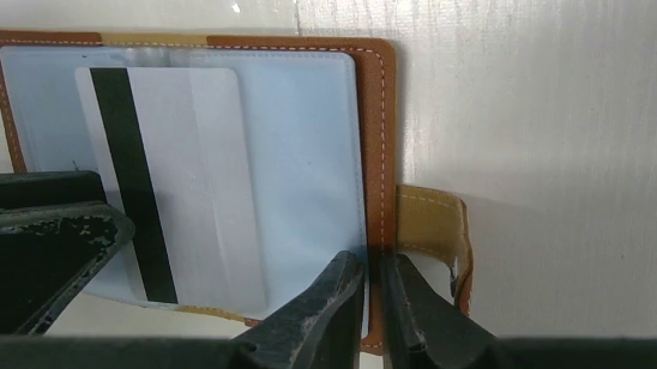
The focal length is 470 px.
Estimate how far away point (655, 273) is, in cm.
12.8
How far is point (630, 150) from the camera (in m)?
0.119
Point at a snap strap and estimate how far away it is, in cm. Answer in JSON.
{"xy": [432, 228], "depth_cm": 14.2}
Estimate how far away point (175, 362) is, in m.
0.032
